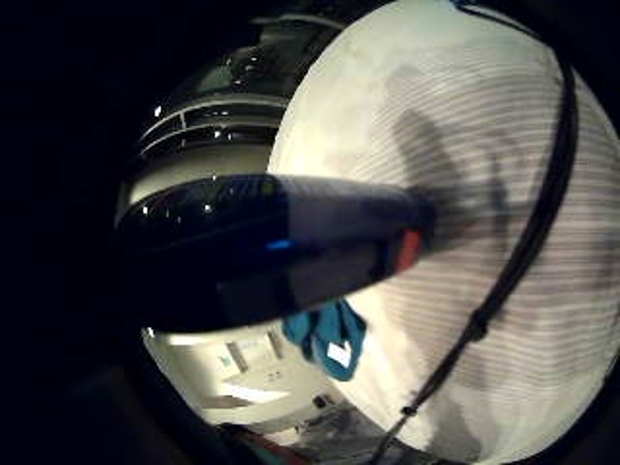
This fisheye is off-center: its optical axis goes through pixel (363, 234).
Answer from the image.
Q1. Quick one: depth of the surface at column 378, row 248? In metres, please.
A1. About 0.061 metres

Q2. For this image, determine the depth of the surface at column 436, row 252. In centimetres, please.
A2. About 9.5 centimetres

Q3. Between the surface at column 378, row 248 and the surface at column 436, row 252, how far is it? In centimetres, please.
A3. About 5.3 centimetres

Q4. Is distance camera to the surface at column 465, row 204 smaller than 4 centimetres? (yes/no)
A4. No

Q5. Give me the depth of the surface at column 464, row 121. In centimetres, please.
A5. About 6.9 centimetres

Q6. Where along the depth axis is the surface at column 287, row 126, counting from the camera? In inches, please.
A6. About 14.0 inches

